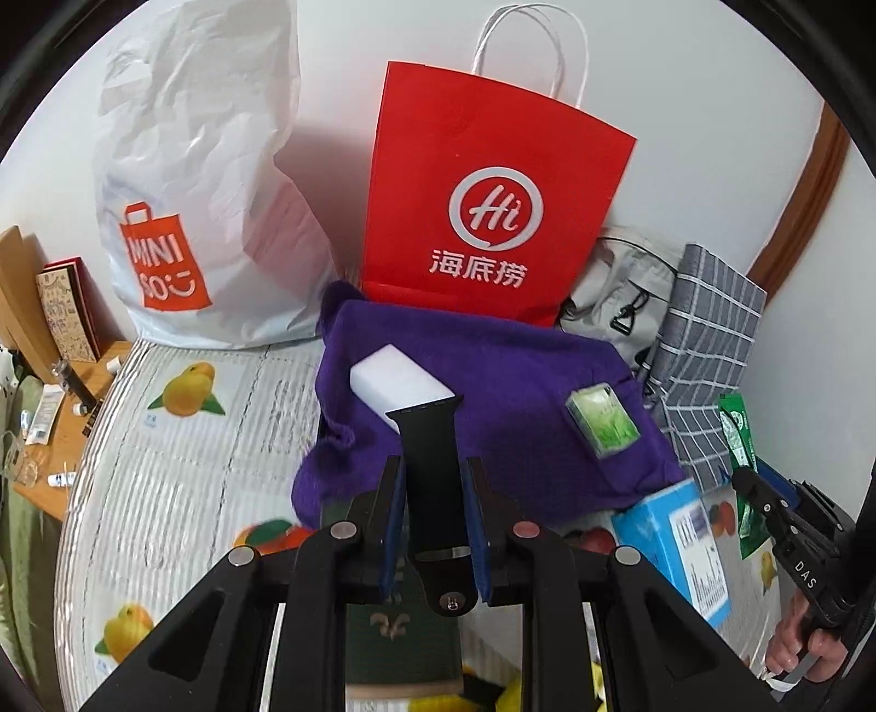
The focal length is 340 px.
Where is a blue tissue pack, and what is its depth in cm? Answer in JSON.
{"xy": [672, 541], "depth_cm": 20.6}
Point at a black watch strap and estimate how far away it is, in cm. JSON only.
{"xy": [431, 466], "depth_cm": 12.0}
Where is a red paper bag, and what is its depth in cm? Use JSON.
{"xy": [491, 208], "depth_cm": 26.9}
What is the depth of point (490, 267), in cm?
31.9
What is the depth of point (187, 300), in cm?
21.8
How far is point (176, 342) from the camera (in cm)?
27.8
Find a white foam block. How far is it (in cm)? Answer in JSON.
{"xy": [400, 379], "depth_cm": 28.3}
